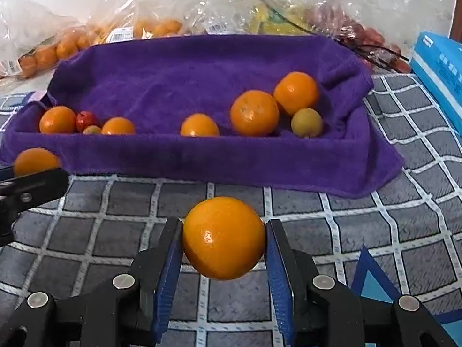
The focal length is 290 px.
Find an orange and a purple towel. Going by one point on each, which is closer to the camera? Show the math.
Orange: pixel (222, 233), depth ≈ 10.4 cm
Purple towel: pixel (154, 83), depth ≈ 33.4 cm
Compare the depths: 10.4 < 33.4
Answer: orange
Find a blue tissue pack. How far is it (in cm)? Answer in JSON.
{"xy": [461, 89], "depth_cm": 22.3}
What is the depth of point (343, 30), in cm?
35.0
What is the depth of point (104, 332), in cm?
5.6
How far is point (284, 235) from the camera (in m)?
0.10
